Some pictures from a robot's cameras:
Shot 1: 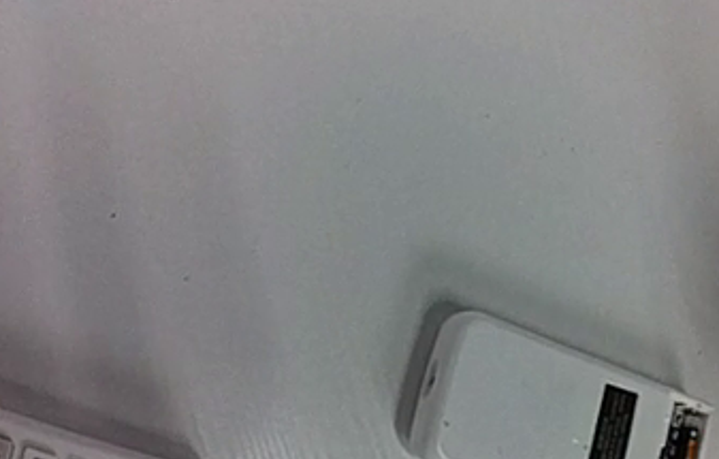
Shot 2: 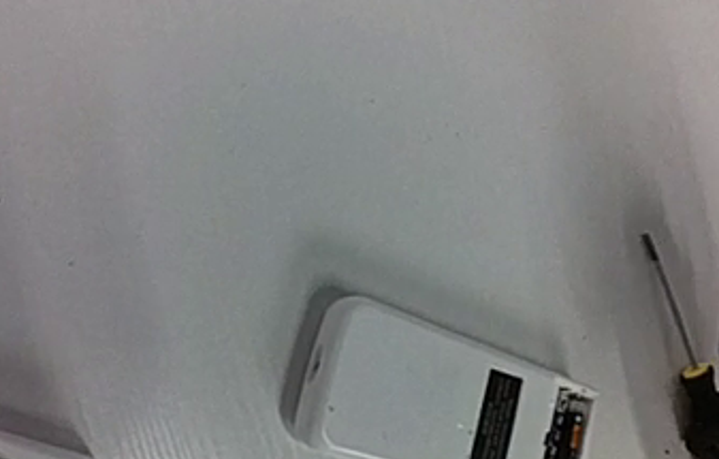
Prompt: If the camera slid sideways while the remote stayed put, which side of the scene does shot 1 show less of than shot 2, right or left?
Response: Right

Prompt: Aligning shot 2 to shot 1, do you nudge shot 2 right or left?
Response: Right

